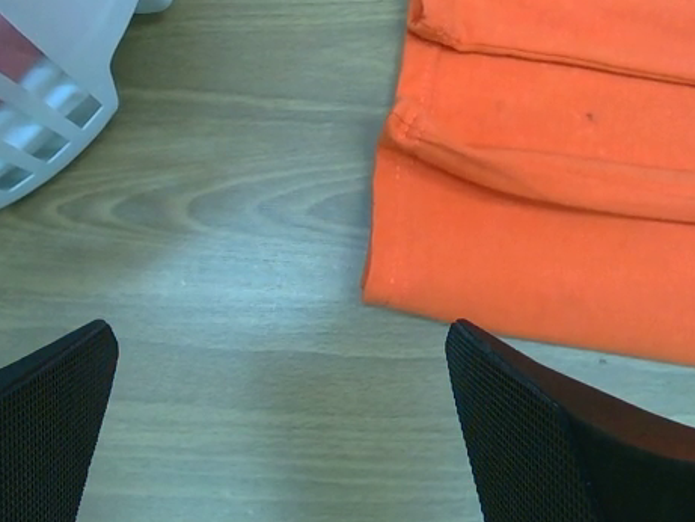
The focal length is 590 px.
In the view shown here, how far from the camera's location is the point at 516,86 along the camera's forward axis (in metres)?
0.276

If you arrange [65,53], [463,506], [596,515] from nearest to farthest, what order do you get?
[596,515], [65,53], [463,506]

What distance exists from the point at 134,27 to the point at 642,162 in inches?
9.61

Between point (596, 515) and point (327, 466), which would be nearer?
point (596, 515)

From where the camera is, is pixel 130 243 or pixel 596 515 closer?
pixel 596 515

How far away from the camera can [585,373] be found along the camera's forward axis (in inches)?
10.48

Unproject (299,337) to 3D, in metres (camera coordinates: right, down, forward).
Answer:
(-0.022, 0.034, 0.267)

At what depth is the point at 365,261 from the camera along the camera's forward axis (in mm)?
264

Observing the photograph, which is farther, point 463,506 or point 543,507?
point 463,506

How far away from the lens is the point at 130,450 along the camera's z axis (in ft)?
0.860

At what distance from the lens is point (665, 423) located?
0.087 metres

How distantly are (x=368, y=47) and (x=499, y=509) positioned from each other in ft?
0.725

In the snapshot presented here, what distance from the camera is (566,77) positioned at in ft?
0.906

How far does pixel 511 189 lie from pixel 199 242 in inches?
5.63

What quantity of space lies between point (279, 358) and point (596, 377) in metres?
0.140

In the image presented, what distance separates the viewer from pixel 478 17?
27.8cm

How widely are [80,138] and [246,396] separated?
0.135 m

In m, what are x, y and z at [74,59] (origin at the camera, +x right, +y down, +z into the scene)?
(-0.098, -0.072, 0.203)

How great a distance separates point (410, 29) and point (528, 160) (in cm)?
8.0

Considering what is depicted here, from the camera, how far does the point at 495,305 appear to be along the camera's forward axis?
26.3 centimetres

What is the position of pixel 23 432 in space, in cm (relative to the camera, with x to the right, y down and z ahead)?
(-5.6, 3.0, 9.7)

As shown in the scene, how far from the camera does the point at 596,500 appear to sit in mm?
78

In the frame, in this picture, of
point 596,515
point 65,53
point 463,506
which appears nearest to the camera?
point 596,515
